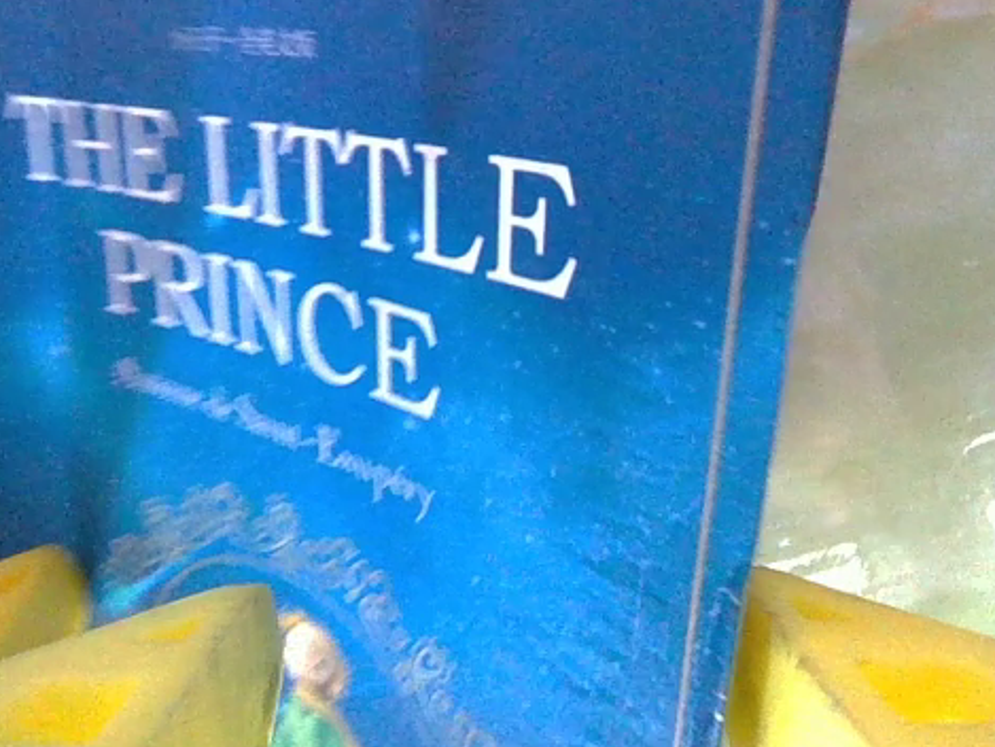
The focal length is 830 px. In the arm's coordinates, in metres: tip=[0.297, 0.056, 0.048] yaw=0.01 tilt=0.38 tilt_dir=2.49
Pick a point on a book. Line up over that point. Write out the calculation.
Book: pixel (374, 126)
Going straight down, the gripper lands at: (511, 580)
Offset right in the image ≈ -0.017 m
Offset up in the image ≈ 0.054 m
Image right, in the arm's axes = (cos(yaw), sin(yaw)) = (cos(0.01), sin(0.01)) = (1.000, 0.010)
Image up, in the arm's axes = (-sin(yaw), cos(yaw)) = (-0.010, 1.000)
Move = offset right × image right + offset up × image up = -0.017 × (1.000, 0.010) + 0.054 × (-0.010, 1.000) = (-0.018, 0.054) m
New position = tip + move = (0.297, 0.056) + (-0.018, 0.054) = (0.279, 0.110) m
Distance to move = √((-0.018)² + 0.054²) = 0.057 m
Lined up before moving (within 0.02 m)? 0.057 ≥ 0.02, so no
